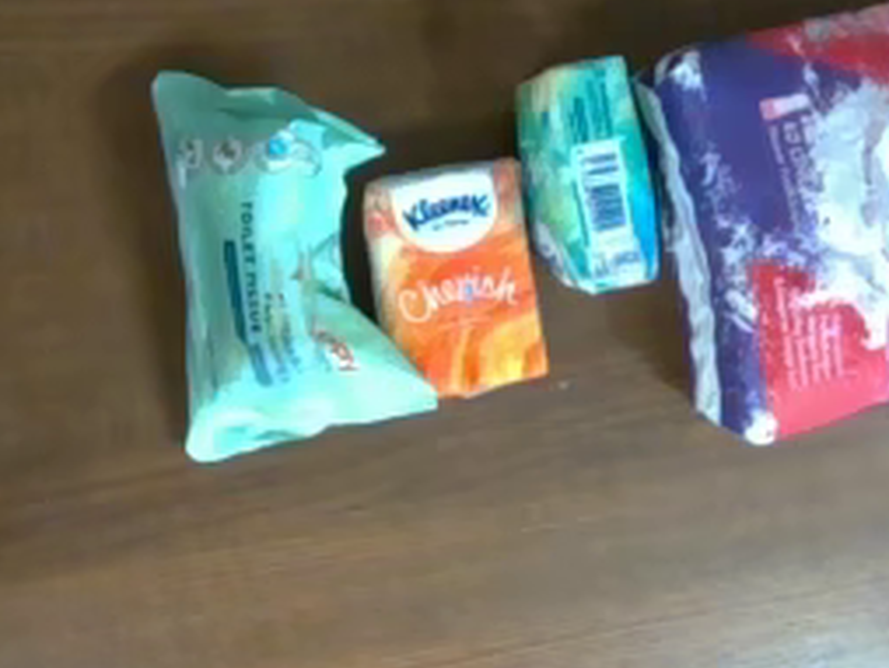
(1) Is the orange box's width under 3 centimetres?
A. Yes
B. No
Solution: B
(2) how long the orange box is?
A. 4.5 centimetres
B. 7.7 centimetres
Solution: B
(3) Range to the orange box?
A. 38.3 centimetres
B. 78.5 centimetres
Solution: A
